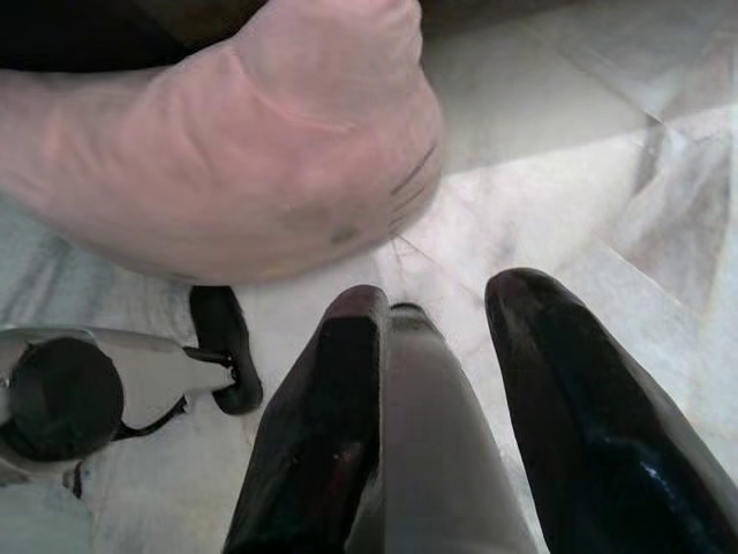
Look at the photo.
Q: How much deeper does the spot at pixel <65, 317> sit in the image than the pillow @ <231, 149> in inches? Digits only.
A: 11.8
Q: Measured from the camera, is the spot at pixel <629, 201> farther than the spot at pixel <215, 74>?
A: Yes
Q: closer one? the spot at pixel <44, 96> / the spot at pixel <194, 248>
A: spot at pixel <44, 96>
Q: How far are the spot at pixel <344, 240> and the pillow @ <231, 149> from each other in inches? Digits only.
A: 7.7
